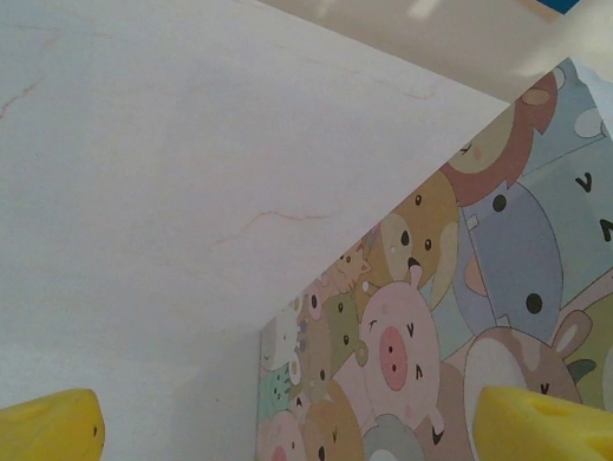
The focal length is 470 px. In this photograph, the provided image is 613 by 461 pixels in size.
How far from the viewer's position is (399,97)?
0.582 metres

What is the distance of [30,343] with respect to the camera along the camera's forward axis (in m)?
0.273

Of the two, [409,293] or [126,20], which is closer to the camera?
[409,293]

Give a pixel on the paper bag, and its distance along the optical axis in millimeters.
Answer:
(434,346), 177 millimeters

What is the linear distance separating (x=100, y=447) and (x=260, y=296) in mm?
269

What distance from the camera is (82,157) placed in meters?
0.347

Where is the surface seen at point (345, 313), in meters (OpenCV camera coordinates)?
(0.020, 0.043, 0.241)

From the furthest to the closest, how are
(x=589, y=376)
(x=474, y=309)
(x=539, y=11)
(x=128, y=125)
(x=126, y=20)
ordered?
(x=539, y=11) → (x=126, y=20) → (x=128, y=125) → (x=474, y=309) → (x=589, y=376)

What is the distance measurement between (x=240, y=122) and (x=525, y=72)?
0.470 metres

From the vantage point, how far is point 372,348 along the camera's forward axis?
0.698ft

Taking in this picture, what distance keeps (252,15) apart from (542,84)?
44.1cm

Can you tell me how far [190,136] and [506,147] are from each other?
300 millimetres

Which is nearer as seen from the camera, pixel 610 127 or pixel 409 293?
pixel 610 127

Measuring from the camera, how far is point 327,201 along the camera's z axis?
443 mm

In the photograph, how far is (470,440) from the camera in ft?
0.496

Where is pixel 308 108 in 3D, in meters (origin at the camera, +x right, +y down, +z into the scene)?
(0.002, -0.129, 0.494)

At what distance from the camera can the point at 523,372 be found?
13.9cm

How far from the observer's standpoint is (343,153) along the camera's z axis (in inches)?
19.10
